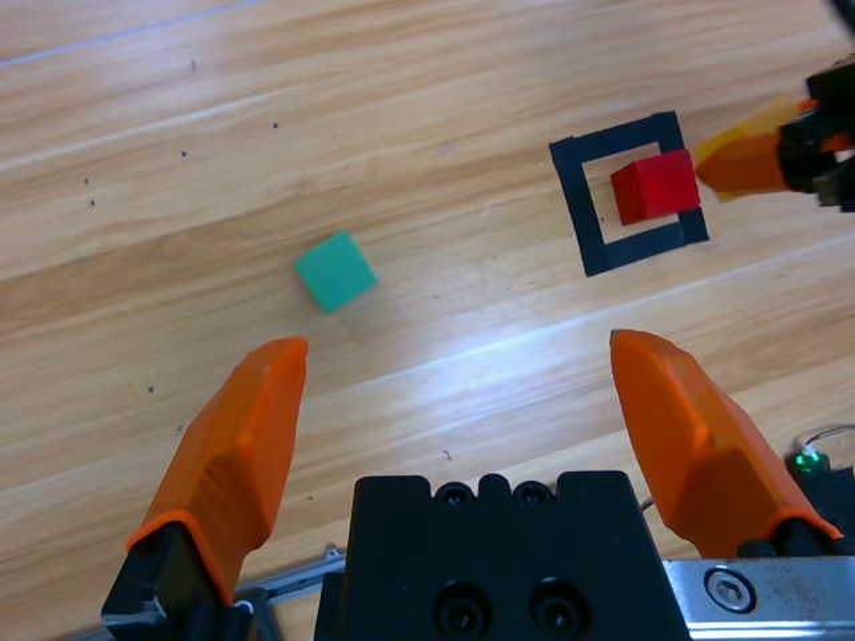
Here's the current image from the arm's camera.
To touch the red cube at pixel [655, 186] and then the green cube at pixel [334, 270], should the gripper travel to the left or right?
Left
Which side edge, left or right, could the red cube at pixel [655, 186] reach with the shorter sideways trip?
Right
